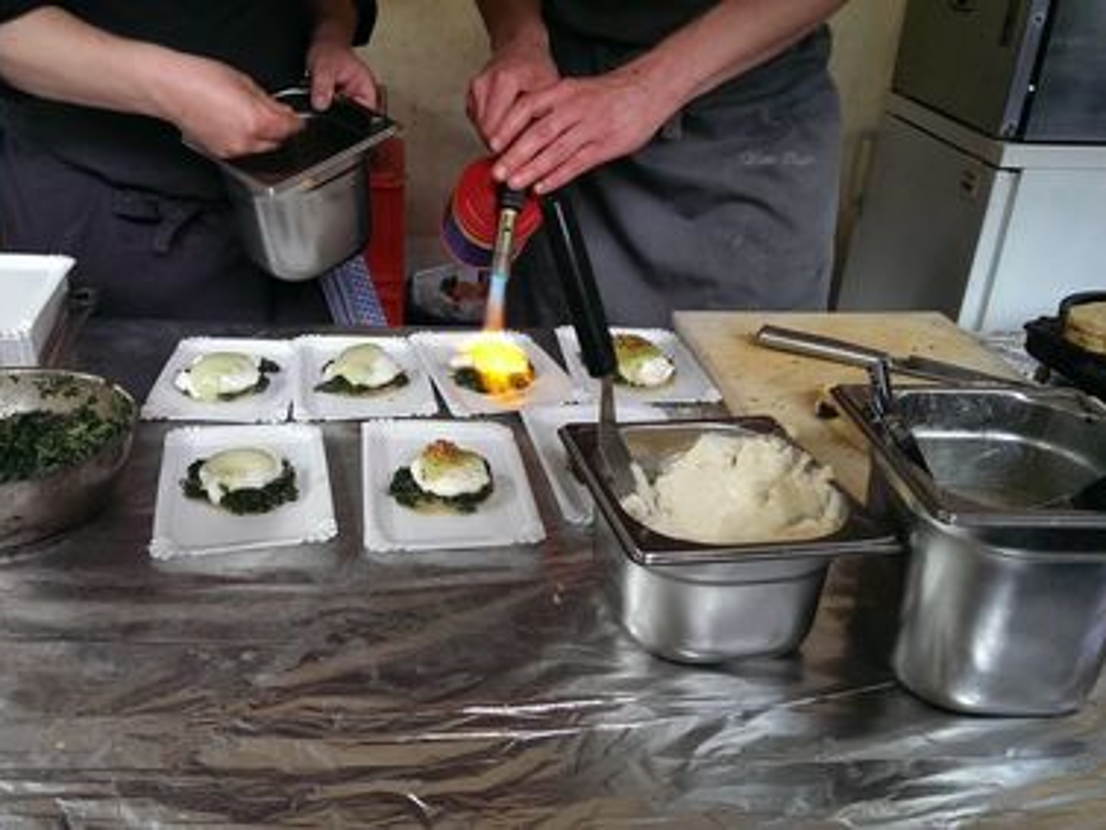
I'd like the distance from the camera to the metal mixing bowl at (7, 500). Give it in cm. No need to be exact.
113 cm

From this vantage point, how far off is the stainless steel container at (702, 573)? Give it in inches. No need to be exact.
39 in

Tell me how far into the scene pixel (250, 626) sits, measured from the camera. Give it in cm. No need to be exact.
111 cm

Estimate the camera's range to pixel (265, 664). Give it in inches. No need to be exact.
42 in

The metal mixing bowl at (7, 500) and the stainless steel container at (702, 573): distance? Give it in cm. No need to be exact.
57 cm

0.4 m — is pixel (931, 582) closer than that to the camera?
No

